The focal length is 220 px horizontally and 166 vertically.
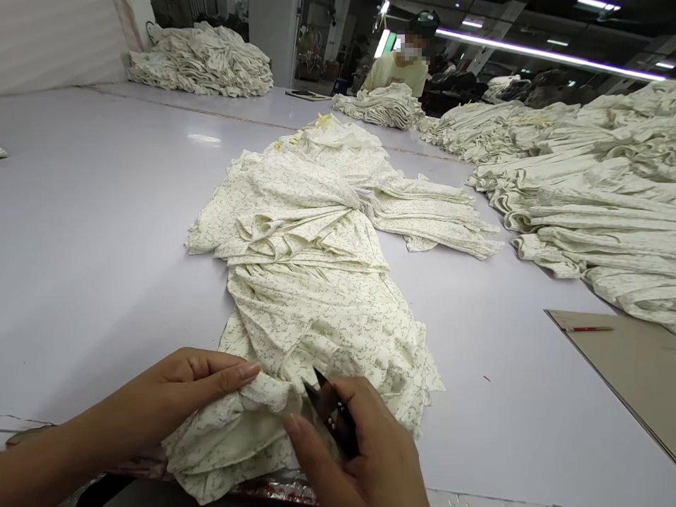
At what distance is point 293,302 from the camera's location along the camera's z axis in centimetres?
22.9

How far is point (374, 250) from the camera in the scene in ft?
1.214

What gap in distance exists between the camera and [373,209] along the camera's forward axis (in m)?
0.482

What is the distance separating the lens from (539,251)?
0.544m

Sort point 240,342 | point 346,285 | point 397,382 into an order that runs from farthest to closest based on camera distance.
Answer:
point 346,285 → point 240,342 → point 397,382

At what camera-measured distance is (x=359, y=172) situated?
433 mm

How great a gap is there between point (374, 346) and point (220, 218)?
0.965 ft

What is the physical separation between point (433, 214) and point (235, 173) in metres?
0.407

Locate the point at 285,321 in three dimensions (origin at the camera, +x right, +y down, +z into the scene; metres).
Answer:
(-0.052, 0.089, 0.214)

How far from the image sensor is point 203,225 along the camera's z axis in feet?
0.978

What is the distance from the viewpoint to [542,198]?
2.121 feet

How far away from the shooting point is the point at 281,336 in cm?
20.0

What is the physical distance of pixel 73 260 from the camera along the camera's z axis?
11.14 inches

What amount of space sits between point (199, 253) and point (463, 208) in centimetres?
60.5

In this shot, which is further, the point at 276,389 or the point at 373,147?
the point at 373,147

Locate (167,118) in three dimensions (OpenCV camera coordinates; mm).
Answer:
(-1010, -1065, 1170)

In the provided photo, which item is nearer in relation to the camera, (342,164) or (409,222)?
(342,164)

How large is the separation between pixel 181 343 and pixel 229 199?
264mm

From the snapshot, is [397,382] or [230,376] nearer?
[230,376]

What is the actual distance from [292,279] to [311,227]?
10.9 cm

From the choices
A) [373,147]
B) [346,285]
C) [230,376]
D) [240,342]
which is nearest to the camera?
[230,376]

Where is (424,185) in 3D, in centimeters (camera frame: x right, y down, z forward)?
(19.9, -21.3, 55.4)

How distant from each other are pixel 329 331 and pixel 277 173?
0.288 metres
